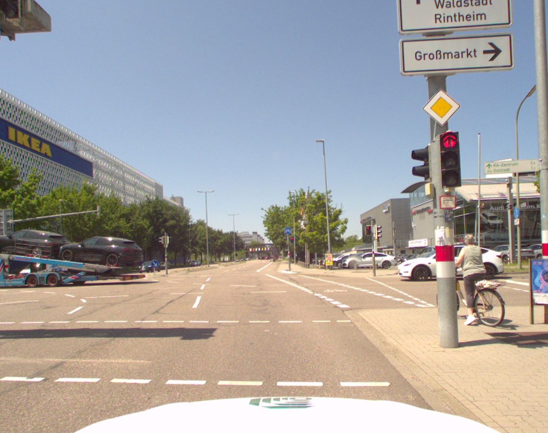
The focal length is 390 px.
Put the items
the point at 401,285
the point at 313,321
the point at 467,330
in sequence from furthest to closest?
the point at 401,285 > the point at 313,321 > the point at 467,330

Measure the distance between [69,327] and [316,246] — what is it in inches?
1021

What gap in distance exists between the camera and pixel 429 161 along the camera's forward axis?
6.34 meters

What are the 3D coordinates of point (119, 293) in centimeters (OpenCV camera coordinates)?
(-637, 318, 1584)

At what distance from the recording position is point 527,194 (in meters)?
42.9

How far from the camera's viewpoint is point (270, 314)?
9.17m

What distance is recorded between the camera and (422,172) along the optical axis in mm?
6389

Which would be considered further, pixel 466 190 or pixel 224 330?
pixel 466 190

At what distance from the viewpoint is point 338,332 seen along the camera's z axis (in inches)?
275

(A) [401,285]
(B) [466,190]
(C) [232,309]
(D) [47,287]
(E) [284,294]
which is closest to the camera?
(C) [232,309]

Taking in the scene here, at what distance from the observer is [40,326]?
817 cm

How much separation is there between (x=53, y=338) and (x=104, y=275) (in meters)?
15.6

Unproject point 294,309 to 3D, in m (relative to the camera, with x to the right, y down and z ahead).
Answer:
(0.56, 2.42, 9.89)

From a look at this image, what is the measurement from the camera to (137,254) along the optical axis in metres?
21.5

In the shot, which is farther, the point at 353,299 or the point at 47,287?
the point at 47,287

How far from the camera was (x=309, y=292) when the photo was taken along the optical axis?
13.9 meters

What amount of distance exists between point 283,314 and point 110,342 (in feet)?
13.3

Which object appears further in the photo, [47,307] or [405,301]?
[47,307]

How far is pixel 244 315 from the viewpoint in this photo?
918 centimetres

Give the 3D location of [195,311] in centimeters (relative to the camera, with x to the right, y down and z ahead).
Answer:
(-204, 249, 1000)

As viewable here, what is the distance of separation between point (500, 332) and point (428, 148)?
3.44m

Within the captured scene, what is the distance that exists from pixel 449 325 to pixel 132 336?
19.7 ft

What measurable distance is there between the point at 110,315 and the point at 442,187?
50.0m
